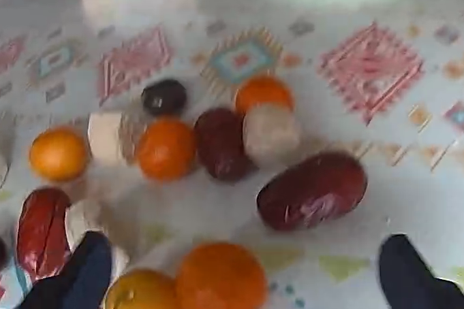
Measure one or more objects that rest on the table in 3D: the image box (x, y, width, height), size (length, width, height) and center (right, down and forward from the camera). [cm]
- red date: [257, 152, 110, 79], [4.9, 2.4, 2.8], [3.8, 2.3, 18.8] cm
- orange fruit: [136, 117, 60, 64], [3.0, 2.5, 3.2], [-3.3, 0.3, 22.2] cm
- red date: [194, 108, 61, 74], [3.8, 2.5, 2.7], [-0.4, -0.2, 22.2] cm

